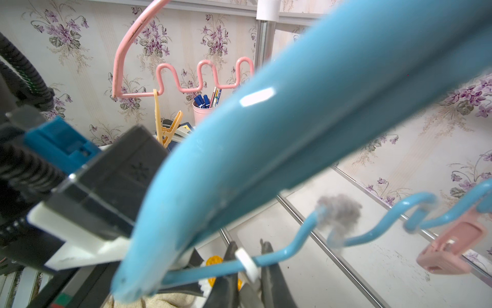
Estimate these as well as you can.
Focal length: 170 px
Q: In the left-right direction, how far is the white clip located at (246,262) from the fingers?
A: left: 0.1 centimeters
